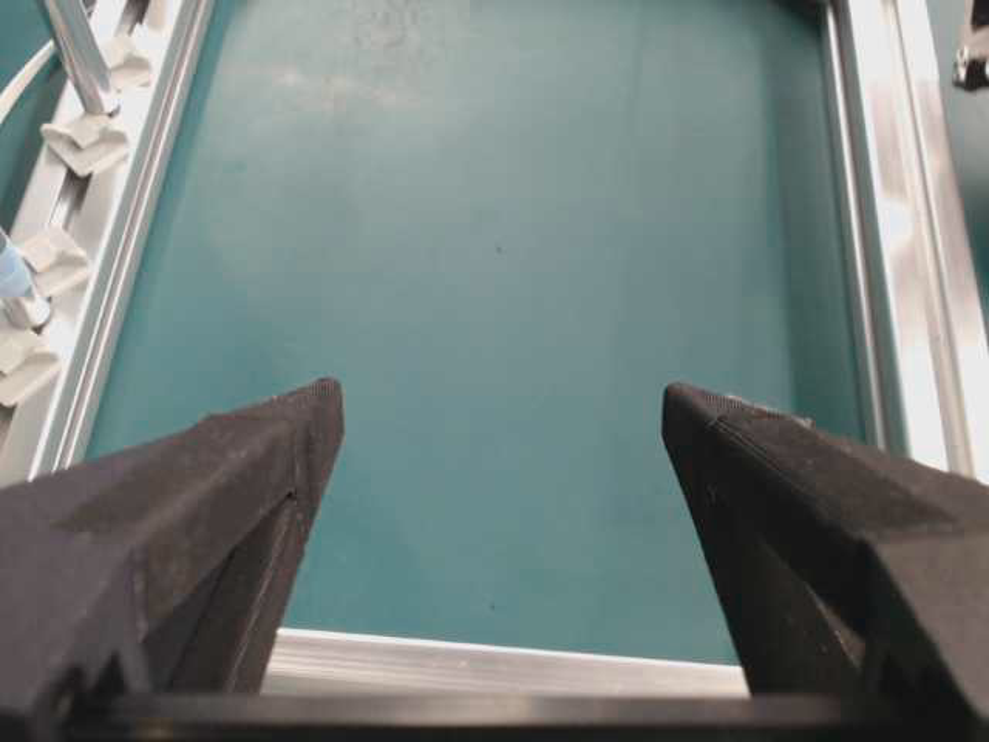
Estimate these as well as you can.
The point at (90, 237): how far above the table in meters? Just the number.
0.031
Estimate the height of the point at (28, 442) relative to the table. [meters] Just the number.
0.028
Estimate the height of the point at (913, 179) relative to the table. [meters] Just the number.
0.020
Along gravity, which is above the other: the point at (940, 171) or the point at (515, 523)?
point at (940, 171)
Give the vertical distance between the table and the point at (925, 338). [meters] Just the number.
0.018
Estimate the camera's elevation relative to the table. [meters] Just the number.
0.284
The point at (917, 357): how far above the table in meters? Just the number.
0.019
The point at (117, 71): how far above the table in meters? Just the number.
0.033
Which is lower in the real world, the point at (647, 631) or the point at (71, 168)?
point at (647, 631)
